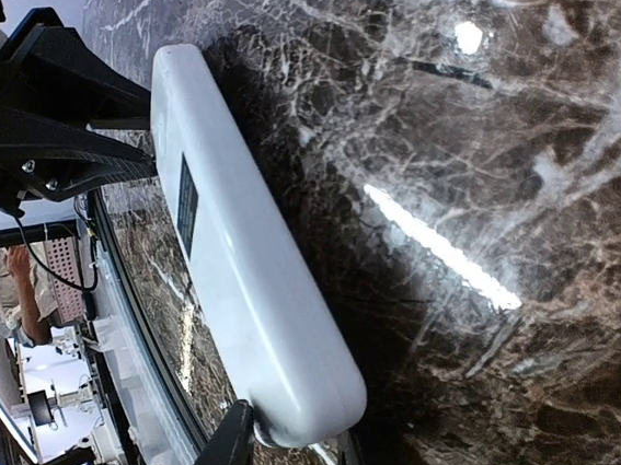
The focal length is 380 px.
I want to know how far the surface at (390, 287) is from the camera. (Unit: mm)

Looks like 80 millimetres.

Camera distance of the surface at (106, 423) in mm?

About 834 millimetres from the camera.

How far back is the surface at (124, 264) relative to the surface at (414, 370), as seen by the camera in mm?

244 millimetres behind.

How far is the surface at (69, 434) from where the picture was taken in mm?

The camera is 2537 millimetres from the surface at (69, 434).

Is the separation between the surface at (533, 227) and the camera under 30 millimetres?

No

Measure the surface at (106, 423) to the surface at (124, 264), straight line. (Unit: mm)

Approximately 810 millimetres.

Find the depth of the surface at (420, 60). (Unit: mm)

65 millimetres.

